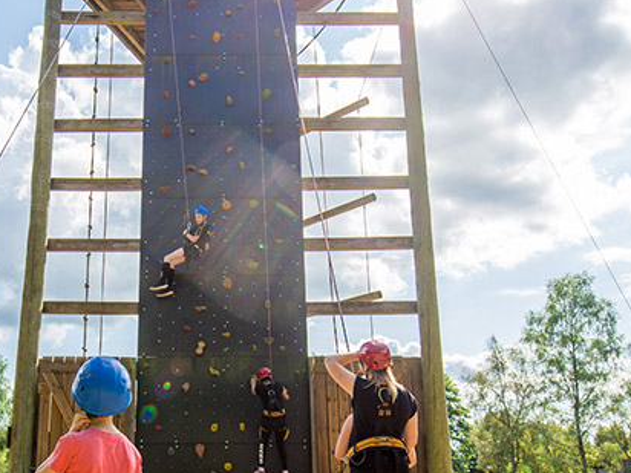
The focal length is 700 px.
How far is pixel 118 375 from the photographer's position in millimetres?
2957

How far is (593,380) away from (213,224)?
33418mm

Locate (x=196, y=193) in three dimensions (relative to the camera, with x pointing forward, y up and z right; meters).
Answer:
(8.56, 0.53, -1.47)

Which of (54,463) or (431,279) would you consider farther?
(431,279)

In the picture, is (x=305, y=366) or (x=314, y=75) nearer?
(x=305, y=366)

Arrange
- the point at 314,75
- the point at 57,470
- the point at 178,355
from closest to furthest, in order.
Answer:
the point at 57,470
the point at 178,355
the point at 314,75

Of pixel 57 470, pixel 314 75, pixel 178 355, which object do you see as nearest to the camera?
pixel 57 470

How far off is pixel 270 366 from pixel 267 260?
1.25 m

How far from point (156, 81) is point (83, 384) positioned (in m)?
6.69

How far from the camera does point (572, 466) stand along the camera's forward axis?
133ft

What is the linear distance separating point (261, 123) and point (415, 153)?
6.77 ft

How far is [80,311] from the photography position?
339 inches

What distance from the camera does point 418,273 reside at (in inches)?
355

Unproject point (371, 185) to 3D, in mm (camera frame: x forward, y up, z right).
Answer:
(9475, 667, 717)

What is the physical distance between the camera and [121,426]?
8.03 m

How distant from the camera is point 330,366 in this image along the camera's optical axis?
5.13 metres

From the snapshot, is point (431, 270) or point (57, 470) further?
point (431, 270)

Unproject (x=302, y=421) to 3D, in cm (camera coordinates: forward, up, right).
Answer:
(809, -214, -16)

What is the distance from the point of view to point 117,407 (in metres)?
2.89

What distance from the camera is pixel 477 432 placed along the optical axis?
142 feet

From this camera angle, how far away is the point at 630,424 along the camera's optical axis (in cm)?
3583

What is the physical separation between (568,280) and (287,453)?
3321 cm

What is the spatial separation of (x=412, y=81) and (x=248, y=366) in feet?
14.4
